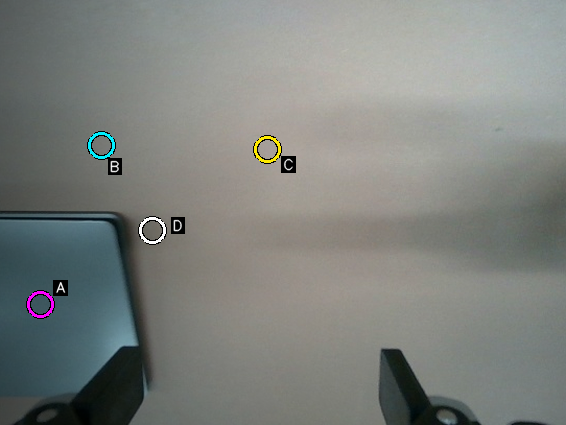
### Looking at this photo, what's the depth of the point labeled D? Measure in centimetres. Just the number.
37.3

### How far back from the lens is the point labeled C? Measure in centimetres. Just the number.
34.5

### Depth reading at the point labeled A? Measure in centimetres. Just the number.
39.3

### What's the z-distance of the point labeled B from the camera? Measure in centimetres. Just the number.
34.6

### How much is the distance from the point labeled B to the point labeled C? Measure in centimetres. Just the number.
14.1

